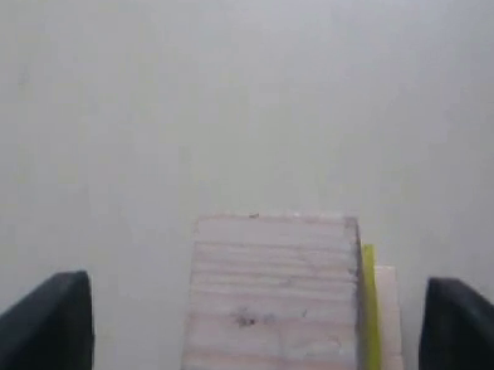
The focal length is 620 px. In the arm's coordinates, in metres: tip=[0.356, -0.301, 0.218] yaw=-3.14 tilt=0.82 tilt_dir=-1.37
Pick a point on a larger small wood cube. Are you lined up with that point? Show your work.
Larger small wood cube: pixel (277, 300)
Spot straight below the gripper: (304, 358)
Gap right in the picture ≈ -0.007 m
Gap up in the picture ≈ 0.016 m
Picture right, in the arm's axes = (cos(yaw), sin(yaw)) = (cos(-3.14), sin(-3.14)) = (-1.000, -0.002)
Picture up, in the arm's axes = (-sin(yaw), cos(yaw)) = (0.002, -1.000)
Move = gap right * picture right + gap up * picture up = -0.007 * (-1.000, -0.002) + 0.016 * (0.002, -1.000) = (0.007, -0.016) m
New position = tip + move = (0.356, -0.301) + (0.007, -0.016) = (0.363, -0.317) m
Distance to move = sqrt(0.007^2 + (-0.016)^2) = 0.017 m
Lined up (within 0.02 m)? 0.017 < 0.02, so yes
